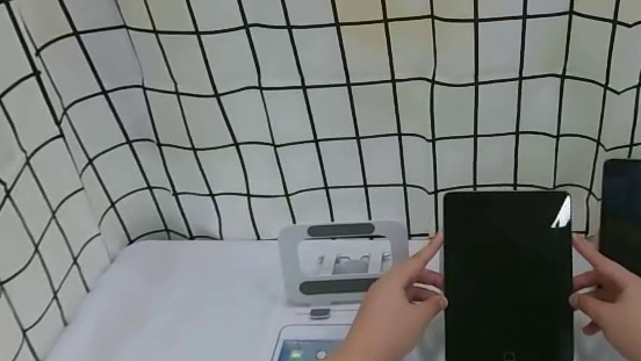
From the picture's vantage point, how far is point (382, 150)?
71.5cm

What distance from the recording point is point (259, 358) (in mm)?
669

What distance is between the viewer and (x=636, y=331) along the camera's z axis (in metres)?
0.48

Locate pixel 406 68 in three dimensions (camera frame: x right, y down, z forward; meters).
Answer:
(0.097, -0.141, 0.631)

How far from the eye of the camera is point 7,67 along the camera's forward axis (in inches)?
22.74

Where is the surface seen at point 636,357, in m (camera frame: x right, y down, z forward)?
(0.277, 0.175, 0.482)

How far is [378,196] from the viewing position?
0.76 m

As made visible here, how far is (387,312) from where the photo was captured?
54.0 centimetres

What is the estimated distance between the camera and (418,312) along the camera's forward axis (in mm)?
559

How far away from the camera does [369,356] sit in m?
0.51

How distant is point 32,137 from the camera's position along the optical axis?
62.6cm

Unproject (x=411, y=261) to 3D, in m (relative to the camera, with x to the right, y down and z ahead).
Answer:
(0.091, 0.089, 0.572)
